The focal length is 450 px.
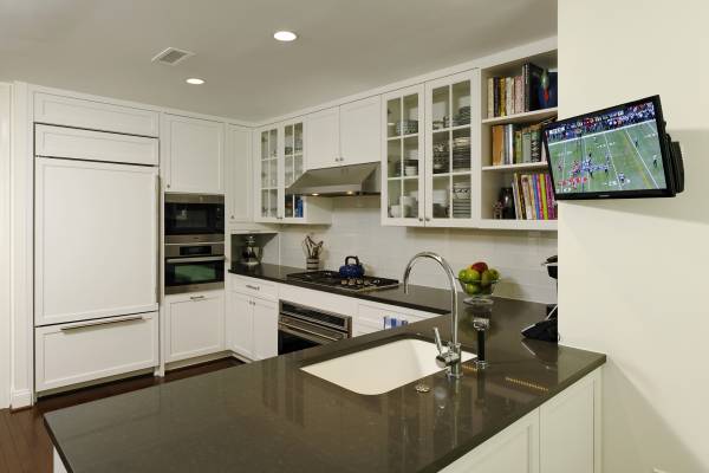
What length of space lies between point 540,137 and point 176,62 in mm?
2159

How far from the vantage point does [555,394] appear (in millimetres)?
1335

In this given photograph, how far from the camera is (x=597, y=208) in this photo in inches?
63.8

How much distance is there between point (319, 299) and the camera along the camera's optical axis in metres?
3.30

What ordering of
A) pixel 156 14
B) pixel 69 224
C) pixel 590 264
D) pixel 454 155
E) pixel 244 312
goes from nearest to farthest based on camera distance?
pixel 590 264
pixel 156 14
pixel 454 155
pixel 69 224
pixel 244 312

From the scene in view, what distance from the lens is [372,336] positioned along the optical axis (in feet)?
6.03

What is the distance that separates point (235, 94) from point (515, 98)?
2.06 m

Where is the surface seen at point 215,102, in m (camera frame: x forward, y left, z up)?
(3.70, 1.13, 1.09)

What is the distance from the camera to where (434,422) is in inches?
42.6

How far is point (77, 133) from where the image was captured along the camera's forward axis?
3.40 m

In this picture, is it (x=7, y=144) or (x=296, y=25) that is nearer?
(x=296, y=25)

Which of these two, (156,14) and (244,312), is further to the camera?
(244,312)

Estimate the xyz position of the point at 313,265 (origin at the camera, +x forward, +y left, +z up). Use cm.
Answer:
(411, 37, -26)

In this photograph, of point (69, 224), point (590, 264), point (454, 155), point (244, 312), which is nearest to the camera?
point (590, 264)

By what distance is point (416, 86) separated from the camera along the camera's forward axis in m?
2.98

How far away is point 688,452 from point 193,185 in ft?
12.5

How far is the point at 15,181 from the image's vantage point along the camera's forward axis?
10.5 ft

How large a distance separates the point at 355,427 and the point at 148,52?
2459 mm

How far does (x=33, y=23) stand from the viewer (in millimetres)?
2230

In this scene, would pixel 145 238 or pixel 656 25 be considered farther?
pixel 145 238

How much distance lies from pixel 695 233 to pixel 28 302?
12.7ft

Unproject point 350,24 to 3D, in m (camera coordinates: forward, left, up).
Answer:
(2.24, 0.02, 1.05)

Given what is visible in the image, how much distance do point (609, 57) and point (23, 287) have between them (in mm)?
3759
